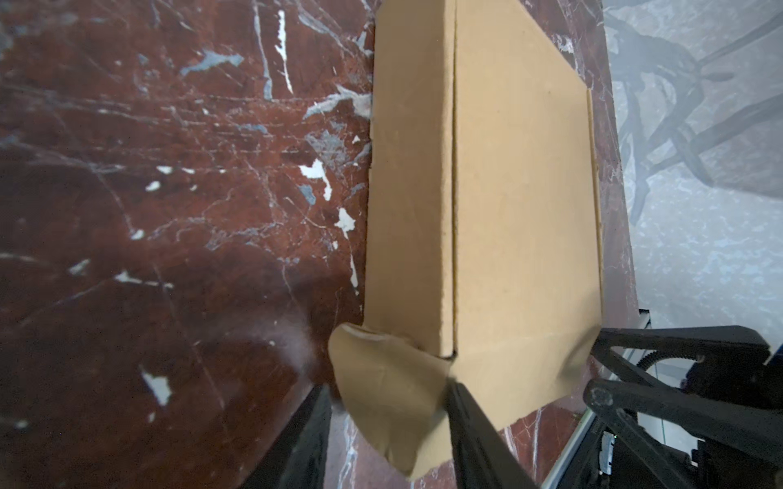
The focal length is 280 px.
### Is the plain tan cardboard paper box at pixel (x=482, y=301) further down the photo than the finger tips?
no

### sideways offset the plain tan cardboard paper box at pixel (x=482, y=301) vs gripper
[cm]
right: 3.5 centimetres

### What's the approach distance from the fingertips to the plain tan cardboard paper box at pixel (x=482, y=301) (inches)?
approximately 0.8 inches

